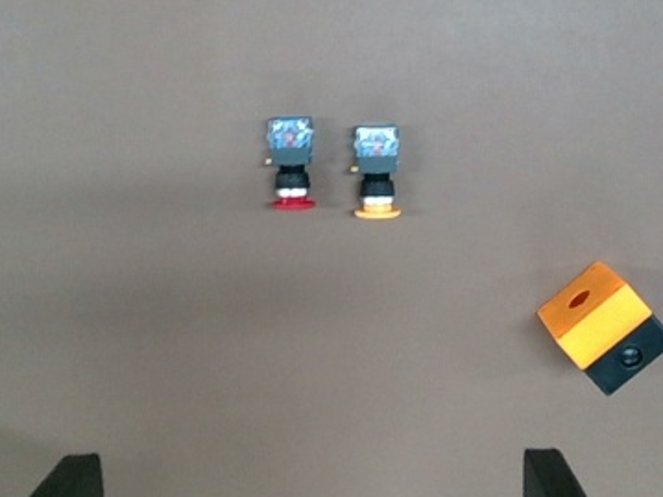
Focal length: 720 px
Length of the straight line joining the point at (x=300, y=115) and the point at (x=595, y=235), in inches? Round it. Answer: 11 in
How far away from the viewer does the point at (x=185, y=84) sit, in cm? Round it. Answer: 61 cm
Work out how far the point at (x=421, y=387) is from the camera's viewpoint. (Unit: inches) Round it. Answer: 26 in
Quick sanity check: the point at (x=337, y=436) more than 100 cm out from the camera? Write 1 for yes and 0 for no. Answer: 0
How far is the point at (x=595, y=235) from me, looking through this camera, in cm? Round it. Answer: 61 cm
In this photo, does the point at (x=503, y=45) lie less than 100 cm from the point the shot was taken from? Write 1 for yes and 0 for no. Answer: 1
